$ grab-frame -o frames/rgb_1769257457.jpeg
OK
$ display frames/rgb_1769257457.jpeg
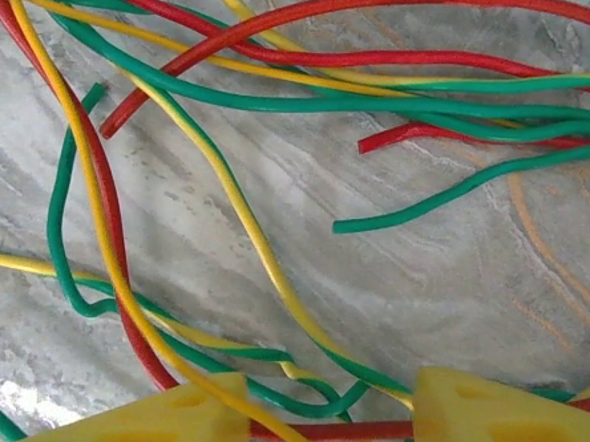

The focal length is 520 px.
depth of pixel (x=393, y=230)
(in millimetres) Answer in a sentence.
From the viewpoint of this photo, pixel (x=393, y=230) is 118 mm away.
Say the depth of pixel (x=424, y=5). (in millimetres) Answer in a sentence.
In camera coordinates, pixel (x=424, y=5) has a depth of 118 mm.
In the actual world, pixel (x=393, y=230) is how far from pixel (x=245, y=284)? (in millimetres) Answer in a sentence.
A straight line from pixel (x=393, y=230) to pixel (x=245, y=284) would be 36 mm long.
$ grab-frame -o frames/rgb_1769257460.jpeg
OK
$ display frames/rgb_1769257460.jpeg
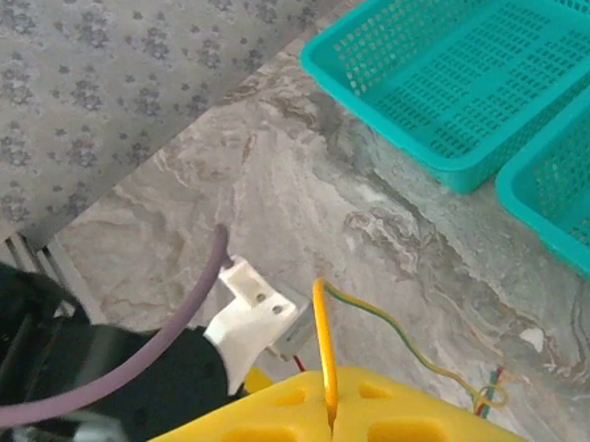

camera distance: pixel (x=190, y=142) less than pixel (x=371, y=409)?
No.
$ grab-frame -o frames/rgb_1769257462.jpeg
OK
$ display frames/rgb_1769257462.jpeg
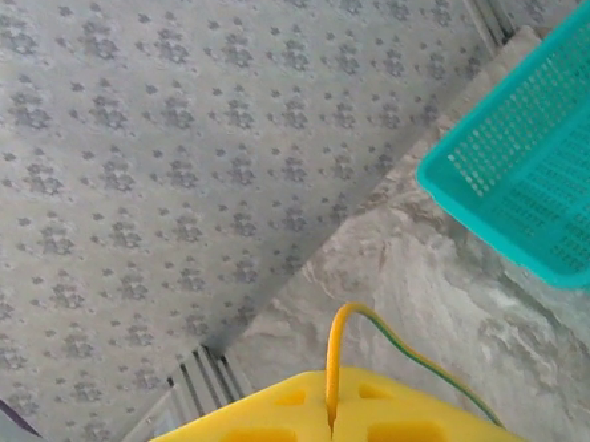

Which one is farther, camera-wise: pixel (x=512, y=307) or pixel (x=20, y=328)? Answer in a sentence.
Of the two, pixel (x=512, y=307) and pixel (x=20, y=328), the farther is pixel (x=20, y=328).
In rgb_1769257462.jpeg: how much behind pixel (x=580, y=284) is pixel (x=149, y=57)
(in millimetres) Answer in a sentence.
The depth of pixel (x=149, y=57) exceeds that of pixel (x=580, y=284) by 232 mm.
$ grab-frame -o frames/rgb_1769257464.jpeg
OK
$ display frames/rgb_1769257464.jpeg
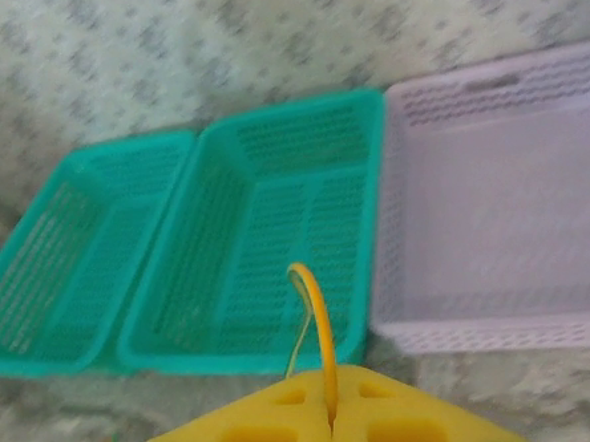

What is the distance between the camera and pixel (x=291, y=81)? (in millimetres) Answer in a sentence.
In this image, the depth of pixel (x=291, y=81) is roughly 675 mm.
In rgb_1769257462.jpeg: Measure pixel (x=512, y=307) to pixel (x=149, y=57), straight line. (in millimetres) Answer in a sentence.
The estimated distance from pixel (x=149, y=57) to pixel (x=512, y=307) is 526 mm.
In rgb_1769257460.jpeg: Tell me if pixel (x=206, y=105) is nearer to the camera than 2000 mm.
Yes.
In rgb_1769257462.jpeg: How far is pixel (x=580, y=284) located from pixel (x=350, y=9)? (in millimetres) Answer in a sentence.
From pixel (x=580, y=284) to pixel (x=350, y=9) it is 506 mm.
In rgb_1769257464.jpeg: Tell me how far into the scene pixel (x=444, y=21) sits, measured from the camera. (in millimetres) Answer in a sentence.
Pixel (x=444, y=21) has a depth from the camera of 575 mm.
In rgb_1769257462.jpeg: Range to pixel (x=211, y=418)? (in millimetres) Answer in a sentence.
Pixel (x=211, y=418) sits 75 mm from the camera.
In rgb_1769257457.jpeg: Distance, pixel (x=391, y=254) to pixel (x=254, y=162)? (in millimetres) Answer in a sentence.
The distance separating pixel (x=391, y=254) and pixel (x=254, y=162) is roughly 38 mm.
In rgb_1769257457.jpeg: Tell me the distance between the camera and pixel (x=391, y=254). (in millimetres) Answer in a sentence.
The distance between the camera and pixel (x=391, y=254) comes out to 118 mm.
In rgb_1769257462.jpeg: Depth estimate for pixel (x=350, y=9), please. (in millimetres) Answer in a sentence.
The image puts pixel (x=350, y=9) at a depth of 738 mm.
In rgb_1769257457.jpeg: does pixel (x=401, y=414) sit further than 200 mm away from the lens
No.
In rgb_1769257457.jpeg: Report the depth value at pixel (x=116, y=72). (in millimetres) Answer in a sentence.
The depth of pixel (x=116, y=72) is 121 mm.
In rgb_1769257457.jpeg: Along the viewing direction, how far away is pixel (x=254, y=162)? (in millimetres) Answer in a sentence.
The camera is separated from pixel (x=254, y=162) by 119 mm.
